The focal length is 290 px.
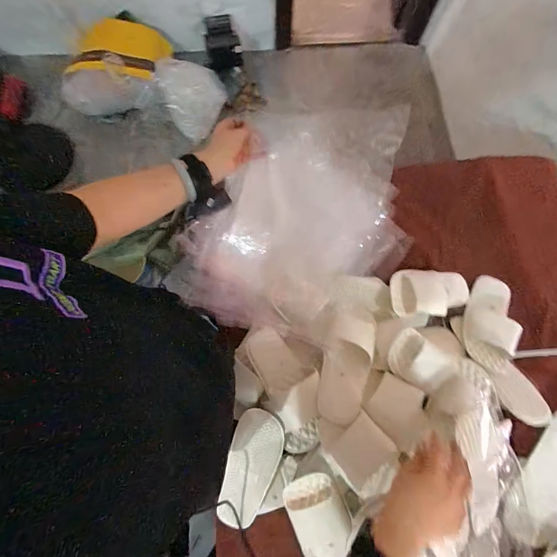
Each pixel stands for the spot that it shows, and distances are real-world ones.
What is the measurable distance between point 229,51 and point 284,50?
33.7 centimetres

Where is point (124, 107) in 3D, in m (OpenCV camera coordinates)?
(-0.835, -0.927, 1.566)

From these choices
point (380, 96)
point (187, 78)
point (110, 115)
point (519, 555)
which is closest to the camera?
point (519, 555)

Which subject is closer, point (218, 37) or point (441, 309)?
point (441, 309)

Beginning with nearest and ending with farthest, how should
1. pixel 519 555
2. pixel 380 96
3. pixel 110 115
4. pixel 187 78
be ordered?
pixel 519 555 < pixel 187 78 < pixel 110 115 < pixel 380 96

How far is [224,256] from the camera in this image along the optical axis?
636mm

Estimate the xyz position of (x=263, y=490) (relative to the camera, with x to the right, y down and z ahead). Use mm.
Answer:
(-28, 411, 562)

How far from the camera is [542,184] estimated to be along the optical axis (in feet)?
2.534

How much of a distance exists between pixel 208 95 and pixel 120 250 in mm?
1248

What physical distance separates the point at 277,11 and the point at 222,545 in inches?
92.29

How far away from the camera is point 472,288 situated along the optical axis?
0.715m

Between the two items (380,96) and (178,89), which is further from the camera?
(380,96)

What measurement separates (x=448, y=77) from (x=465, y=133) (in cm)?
38.4

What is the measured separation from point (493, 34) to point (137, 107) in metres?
1.862

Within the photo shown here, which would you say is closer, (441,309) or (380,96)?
(441,309)

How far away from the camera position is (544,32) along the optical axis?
126.6cm

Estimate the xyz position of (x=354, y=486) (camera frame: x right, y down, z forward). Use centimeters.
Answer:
(13.1, 35.9, 49.8)

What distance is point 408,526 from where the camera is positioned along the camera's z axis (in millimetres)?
349

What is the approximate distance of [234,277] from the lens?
649 mm

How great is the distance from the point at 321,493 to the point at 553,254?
80.7cm

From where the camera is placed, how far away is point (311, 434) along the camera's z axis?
1.839 feet

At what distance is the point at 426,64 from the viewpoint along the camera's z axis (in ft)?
5.370

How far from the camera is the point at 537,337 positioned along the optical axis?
69.5 cm
